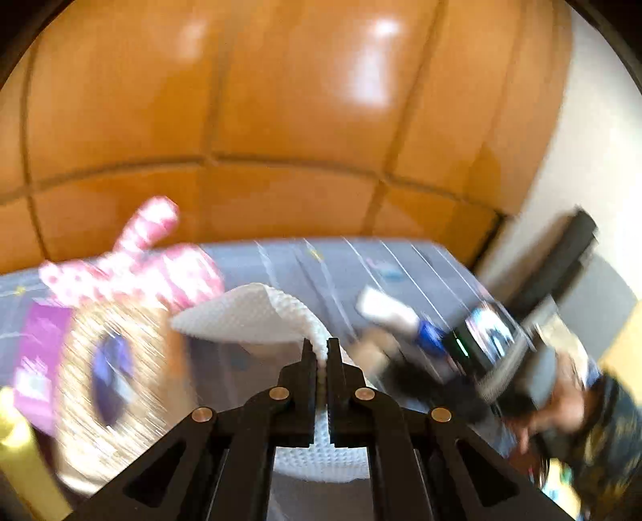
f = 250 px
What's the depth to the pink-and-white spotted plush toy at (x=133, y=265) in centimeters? 20.3 cm.
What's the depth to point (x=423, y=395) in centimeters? 27.8 cm.
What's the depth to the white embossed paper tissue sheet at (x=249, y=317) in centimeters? 14.0 cm.
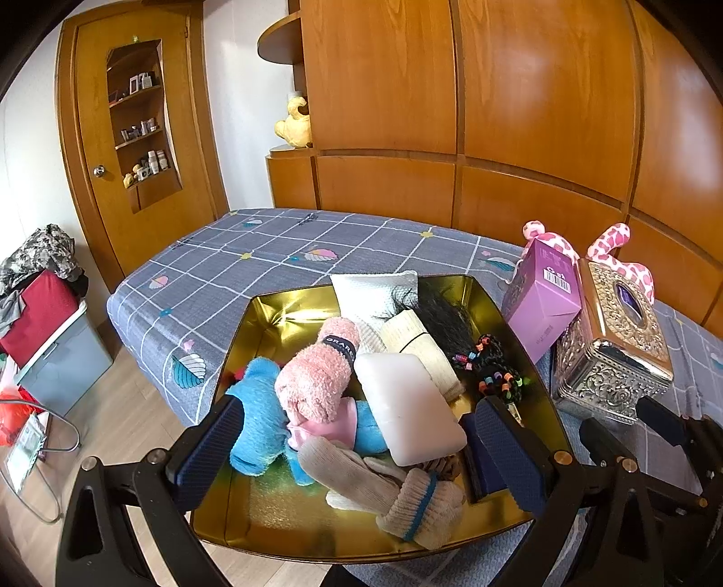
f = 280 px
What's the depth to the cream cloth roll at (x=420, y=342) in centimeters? 25.7 cm.
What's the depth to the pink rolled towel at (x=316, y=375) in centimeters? 19.1 cm.
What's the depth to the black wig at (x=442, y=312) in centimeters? 29.0 cm.
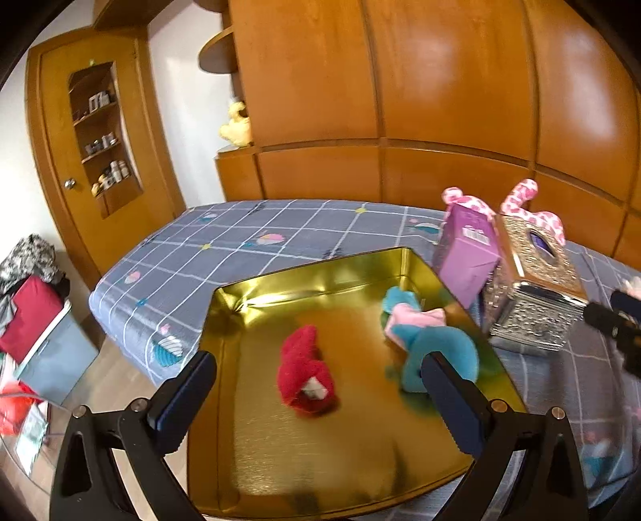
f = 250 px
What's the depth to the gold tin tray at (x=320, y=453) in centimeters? 18.2 cm.
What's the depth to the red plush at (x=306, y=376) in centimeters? 20.0 cm.
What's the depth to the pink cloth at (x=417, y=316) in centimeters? 23.5 cm.
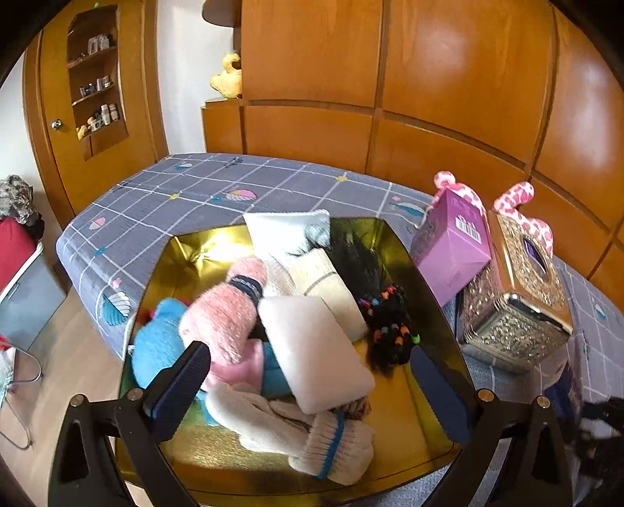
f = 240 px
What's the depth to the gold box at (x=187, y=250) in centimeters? 28.1 cm.
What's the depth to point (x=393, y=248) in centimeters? 27.1 cm.
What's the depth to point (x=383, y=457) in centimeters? 14.8 cm.
